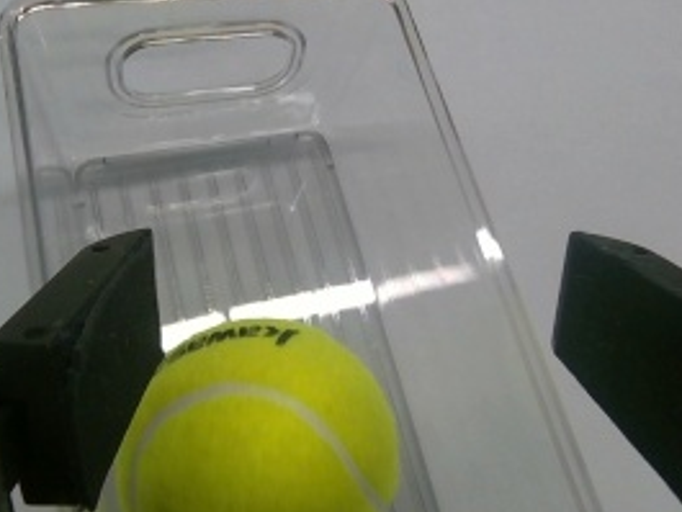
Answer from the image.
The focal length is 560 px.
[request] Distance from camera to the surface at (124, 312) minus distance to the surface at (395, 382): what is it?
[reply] -0.119m
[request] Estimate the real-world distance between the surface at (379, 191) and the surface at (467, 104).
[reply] 0.061m
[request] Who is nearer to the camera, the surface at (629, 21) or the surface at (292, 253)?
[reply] The surface at (292, 253)
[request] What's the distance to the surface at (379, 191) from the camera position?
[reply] 0.223m
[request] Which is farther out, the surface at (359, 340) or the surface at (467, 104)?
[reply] The surface at (467, 104)
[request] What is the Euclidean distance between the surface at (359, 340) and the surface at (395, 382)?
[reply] 0.019m
